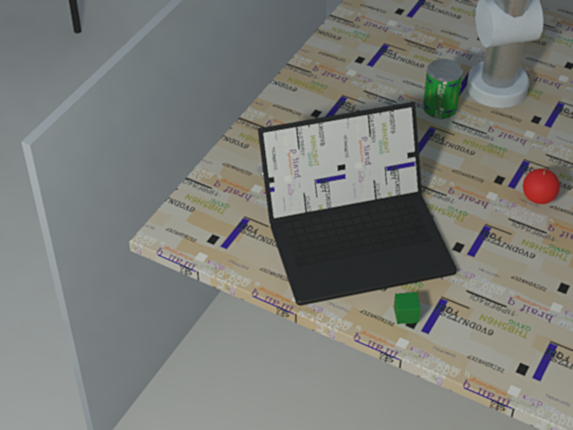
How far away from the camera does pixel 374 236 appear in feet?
7.088

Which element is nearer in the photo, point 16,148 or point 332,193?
point 332,193

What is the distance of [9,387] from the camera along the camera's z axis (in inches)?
117.71

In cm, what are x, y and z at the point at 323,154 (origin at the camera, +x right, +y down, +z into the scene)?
(7.1, -11.5, 216.6)

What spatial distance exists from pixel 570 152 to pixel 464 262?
0.394m

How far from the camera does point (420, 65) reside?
254.0 cm

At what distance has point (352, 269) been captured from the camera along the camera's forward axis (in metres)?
2.105

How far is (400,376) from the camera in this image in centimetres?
301.2

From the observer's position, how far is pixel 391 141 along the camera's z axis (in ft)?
7.181

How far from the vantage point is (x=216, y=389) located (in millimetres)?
2985

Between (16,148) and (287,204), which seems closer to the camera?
(287,204)

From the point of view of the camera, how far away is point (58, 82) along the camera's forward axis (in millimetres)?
3859

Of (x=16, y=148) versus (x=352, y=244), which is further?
(x=16, y=148)

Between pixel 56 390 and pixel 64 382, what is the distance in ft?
0.103

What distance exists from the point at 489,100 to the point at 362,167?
0.402 meters

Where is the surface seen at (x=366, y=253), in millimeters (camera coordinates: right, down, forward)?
(151, 73, 2132)

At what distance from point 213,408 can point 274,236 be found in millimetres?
919
